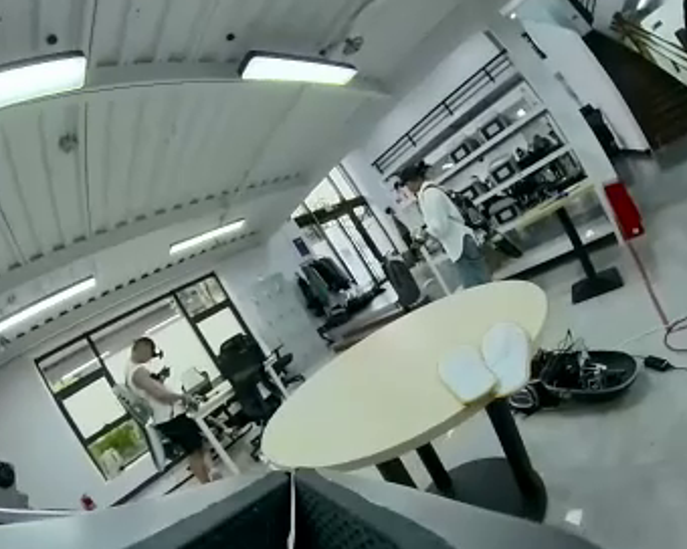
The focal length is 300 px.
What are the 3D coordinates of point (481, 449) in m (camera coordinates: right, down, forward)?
(0.738, 0.861, 1.371)

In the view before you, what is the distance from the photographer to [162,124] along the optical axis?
2.276m

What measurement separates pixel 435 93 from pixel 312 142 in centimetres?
647.8

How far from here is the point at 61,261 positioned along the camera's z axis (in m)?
2.456

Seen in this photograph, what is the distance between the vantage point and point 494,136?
3175 millimetres

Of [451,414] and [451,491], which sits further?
[451,491]

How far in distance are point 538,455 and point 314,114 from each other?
13.253 feet

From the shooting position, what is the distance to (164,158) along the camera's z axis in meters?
2.684

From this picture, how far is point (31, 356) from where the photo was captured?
3.193 m

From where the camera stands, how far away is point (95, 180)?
7.260 feet

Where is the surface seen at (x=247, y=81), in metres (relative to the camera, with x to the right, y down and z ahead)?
(-0.702, -1.554, 2.201)

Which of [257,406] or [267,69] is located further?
[257,406]

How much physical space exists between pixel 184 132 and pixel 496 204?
11.154 ft

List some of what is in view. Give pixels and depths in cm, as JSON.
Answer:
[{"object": "slippers", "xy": [487, 364], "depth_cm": 59.4}]

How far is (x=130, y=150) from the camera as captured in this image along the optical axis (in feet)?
7.379

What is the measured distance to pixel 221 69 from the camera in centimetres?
204.4

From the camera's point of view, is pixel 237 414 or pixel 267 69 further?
pixel 237 414

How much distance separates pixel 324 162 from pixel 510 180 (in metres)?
2.915
